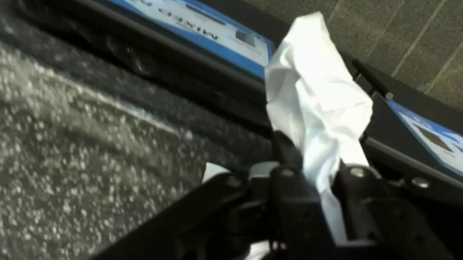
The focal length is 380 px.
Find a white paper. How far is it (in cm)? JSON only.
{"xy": [318, 103], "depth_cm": 14.6}
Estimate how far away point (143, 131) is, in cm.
17.6
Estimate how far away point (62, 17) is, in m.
0.354
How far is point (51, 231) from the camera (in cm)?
20.0
